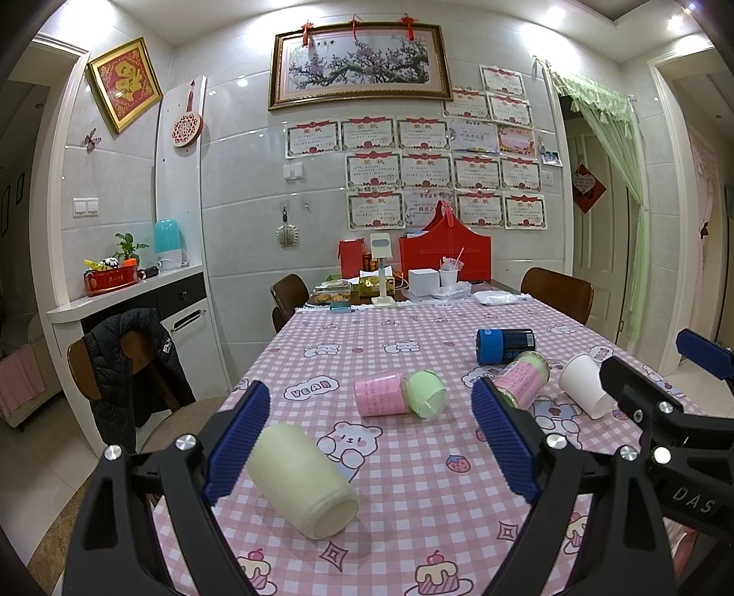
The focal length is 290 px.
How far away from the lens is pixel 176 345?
3.732 feet

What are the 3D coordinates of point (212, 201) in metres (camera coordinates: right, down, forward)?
(-0.853, -0.539, 1.361)

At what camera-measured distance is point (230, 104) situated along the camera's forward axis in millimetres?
1221

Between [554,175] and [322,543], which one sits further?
[554,175]

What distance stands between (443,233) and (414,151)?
0.483m

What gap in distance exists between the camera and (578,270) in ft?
6.601

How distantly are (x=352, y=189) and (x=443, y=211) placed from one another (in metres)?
0.459

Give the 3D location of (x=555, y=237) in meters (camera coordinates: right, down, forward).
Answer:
(1.097, -0.363, 1.390)

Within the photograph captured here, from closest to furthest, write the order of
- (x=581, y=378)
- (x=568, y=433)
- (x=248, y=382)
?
(x=568, y=433), (x=581, y=378), (x=248, y=382)

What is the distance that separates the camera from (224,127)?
125.6 cm

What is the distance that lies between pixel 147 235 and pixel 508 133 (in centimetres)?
211.4

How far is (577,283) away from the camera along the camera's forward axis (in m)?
0.828

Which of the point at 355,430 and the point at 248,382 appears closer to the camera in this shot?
the point at 355,430

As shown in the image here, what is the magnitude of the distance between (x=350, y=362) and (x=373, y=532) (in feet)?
1.216

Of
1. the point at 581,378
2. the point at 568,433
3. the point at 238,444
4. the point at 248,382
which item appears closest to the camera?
the point at 238,444

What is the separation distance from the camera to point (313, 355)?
0.594m

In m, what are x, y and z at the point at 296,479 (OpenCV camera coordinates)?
(-0.059, 0.150, 0.199)

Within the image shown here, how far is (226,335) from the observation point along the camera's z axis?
1.548 metres

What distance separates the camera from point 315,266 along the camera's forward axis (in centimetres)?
145.0

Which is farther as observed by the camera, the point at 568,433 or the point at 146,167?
the point at 146,167

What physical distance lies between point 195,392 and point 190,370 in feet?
0.408

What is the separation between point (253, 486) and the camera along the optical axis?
0.253 m

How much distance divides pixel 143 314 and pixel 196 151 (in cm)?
102.6
